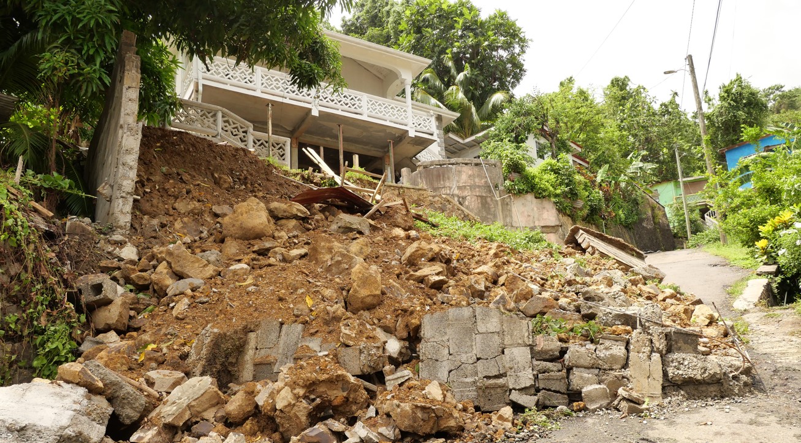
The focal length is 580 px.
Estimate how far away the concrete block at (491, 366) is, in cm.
559.0
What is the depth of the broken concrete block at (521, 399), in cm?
548.0
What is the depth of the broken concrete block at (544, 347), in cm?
584.0
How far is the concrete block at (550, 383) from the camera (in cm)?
566.0
